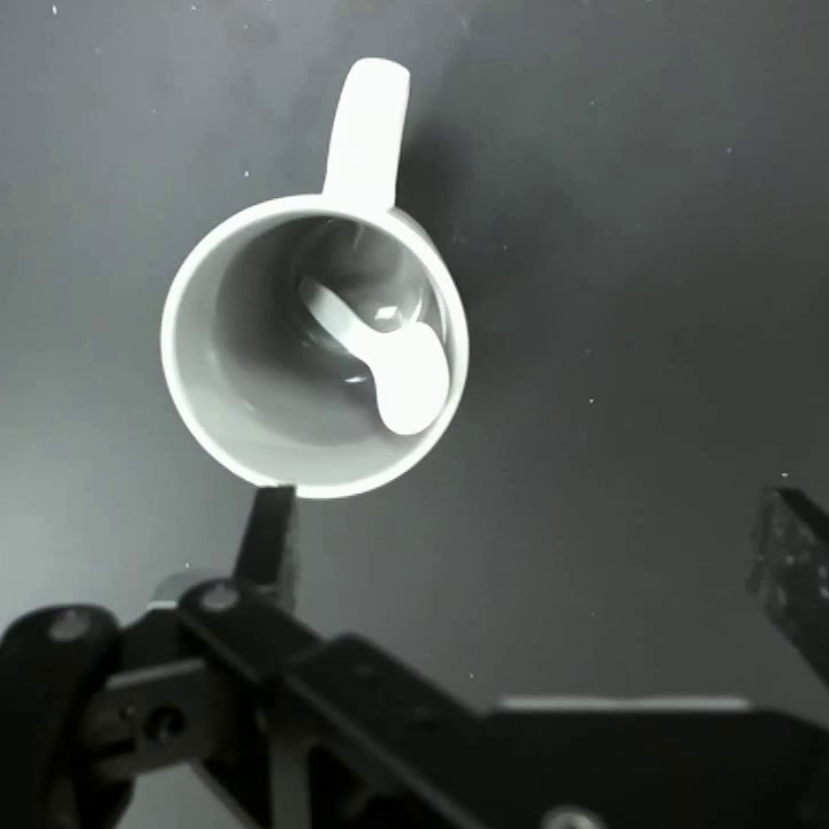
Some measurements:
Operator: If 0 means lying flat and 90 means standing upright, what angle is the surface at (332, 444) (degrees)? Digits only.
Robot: 87
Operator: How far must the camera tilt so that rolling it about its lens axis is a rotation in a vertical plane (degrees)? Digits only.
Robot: 72
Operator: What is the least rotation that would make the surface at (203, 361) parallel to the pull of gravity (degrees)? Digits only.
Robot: 3
